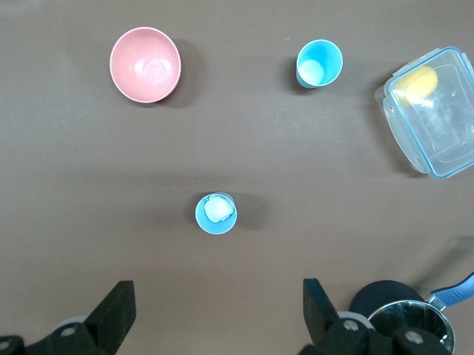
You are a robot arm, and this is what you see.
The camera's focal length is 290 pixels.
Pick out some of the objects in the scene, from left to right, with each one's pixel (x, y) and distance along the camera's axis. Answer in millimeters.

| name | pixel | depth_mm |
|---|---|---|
| pink bowl | [145, 65] | 567 |
| white crumpled item | [217, 208] | 605 |
| blue cup | [221, 228] | 586 |
| blue cup | [319, 63] | 556 |
| saucepan with blue handle | [389, 306] | 536 |
| yellow object | [413, 87] | 502 |
| clear plastic container | [427, 104] | 505 |

